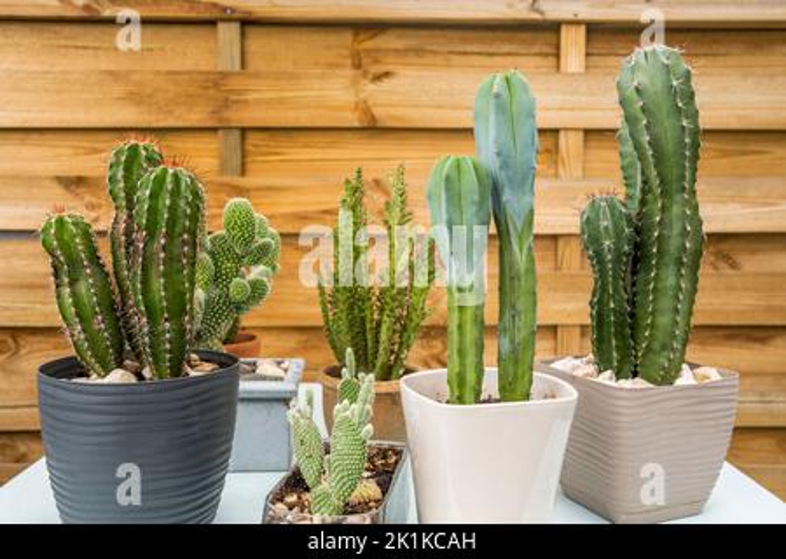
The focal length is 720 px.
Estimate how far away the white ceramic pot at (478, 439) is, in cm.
55.2
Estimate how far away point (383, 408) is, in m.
0.786
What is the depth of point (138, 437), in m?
0.587
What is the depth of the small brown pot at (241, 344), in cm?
100.6
